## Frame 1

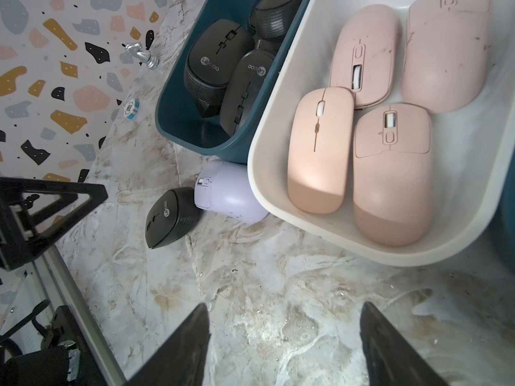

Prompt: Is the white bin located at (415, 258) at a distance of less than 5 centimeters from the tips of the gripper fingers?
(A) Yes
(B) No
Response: (B) No

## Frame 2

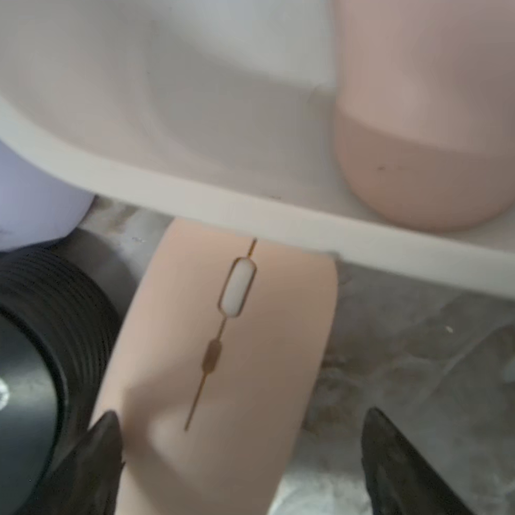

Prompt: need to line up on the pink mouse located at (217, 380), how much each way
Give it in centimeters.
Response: Left by 0.8 centimeters; up by 1.4 centimeters

